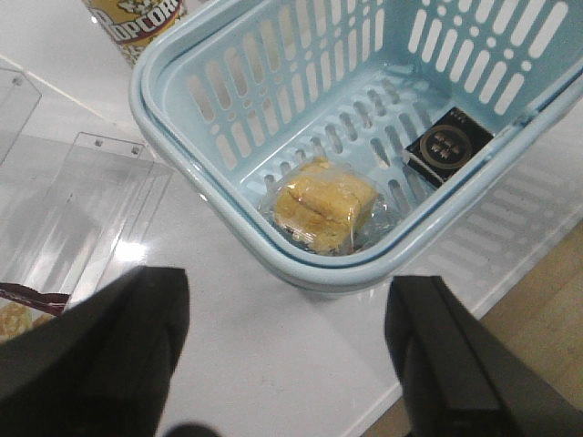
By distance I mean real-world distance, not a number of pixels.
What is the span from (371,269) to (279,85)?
25.4 centimetres

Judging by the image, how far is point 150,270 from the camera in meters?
0.111

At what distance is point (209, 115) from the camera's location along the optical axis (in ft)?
1.262

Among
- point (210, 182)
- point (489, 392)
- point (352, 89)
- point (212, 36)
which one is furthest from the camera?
point (352, 89)

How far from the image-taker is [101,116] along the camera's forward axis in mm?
523

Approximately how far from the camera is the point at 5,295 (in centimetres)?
35.6

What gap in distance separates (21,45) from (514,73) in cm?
58.5

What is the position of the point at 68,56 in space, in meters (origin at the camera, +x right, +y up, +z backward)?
(-0.281, 0.178, -0.567)

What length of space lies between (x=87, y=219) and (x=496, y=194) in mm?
413

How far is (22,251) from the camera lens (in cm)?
45.9

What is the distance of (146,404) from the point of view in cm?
8.0

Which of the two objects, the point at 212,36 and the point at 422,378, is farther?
the point at 212,36

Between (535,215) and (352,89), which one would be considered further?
(352,89)

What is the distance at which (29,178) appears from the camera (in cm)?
49.6

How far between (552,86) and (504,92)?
6.34 inches

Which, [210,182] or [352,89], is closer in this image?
[210,182]

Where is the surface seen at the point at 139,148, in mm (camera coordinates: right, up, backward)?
(-170, 55, -500)

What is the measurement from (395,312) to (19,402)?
0.248ft

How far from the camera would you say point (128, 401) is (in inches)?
2.85

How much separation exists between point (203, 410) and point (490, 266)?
0.927 feet

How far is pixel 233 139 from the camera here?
434 mm

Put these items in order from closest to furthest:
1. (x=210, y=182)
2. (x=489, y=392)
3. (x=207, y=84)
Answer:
(x=489, y=392) < (x=210, y=182) < (x=207, y=84)

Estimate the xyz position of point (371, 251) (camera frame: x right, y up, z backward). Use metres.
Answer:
(0.042, -0.029, -0.240)
